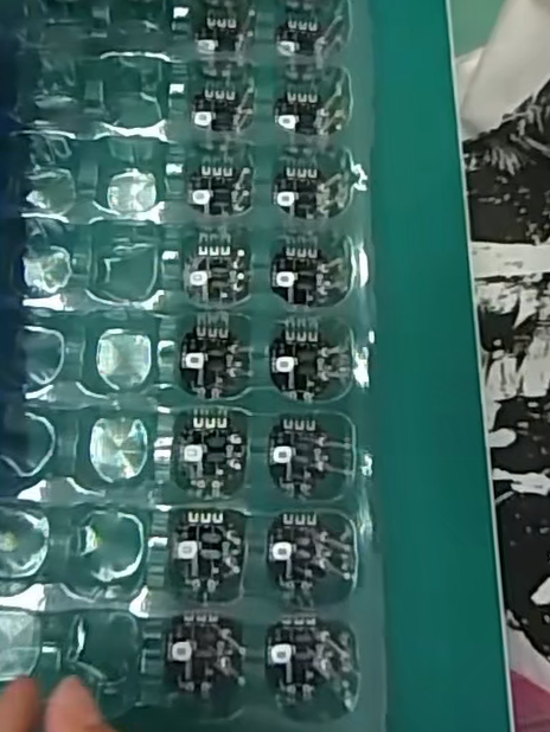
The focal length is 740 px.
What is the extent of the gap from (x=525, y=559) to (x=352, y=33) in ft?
0.702

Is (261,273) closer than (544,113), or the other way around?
(261,273)

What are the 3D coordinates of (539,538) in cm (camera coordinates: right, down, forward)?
(10.2, 6.5, 31.5)

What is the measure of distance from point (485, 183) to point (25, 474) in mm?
249

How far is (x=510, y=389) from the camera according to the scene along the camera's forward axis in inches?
12.93

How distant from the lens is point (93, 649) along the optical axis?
256mm

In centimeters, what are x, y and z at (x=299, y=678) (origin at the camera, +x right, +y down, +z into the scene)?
(0.7, 9.9, 25.6)

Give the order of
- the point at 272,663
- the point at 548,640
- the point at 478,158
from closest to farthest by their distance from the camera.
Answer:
the point at 272,663, the point at 548,640, the point at 478,158

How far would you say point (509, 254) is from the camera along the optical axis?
1.117ft

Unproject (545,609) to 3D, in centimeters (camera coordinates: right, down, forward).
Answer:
(9.9, 8.8, 30.3)

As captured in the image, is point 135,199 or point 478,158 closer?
point 135,199

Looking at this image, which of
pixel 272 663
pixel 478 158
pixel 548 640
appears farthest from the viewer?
pixel 478 158

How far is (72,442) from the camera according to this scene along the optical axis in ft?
0.800

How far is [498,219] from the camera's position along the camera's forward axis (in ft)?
1.148

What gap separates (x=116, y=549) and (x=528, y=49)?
0.942 ft

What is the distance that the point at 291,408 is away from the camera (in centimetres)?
26.6

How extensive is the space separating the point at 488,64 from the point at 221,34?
156 millimetres

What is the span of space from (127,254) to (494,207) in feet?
0.605

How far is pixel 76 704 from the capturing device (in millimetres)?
186

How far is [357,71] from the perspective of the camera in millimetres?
253

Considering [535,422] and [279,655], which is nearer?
[279,655]

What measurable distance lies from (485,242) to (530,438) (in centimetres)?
9.0

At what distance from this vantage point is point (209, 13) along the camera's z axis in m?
0.275
